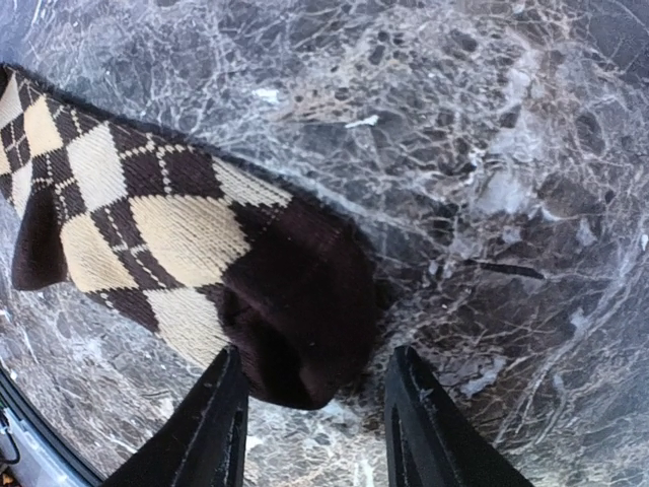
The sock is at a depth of 98 millimetres.
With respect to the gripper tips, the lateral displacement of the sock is 33 millimetres left.
